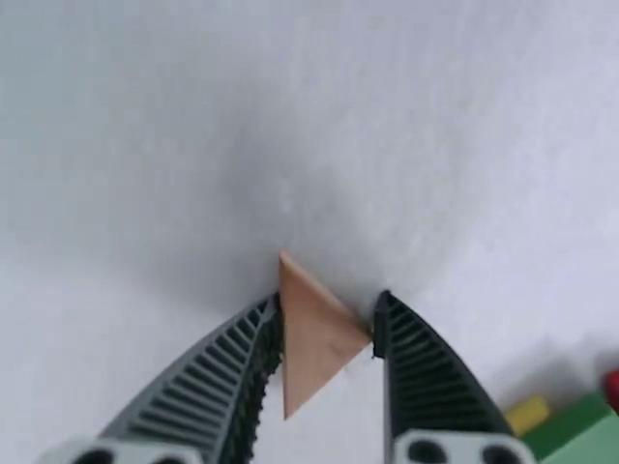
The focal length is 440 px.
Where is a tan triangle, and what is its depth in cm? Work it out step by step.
Position in the image: (325, 335)
Edges: (284, 335), (366, 332)
Size in pixels = sqrt((366 - 284)**2 + (335 - 332)**2) = 82 px
Actual size ~ 2.3 cm
Distance from the camera = focal length * actual size / size in pixels = 440 * 2.3 / 82 = 12.3 cm
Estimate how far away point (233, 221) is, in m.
0.114
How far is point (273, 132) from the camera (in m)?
0.106
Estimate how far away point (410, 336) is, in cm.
10.7
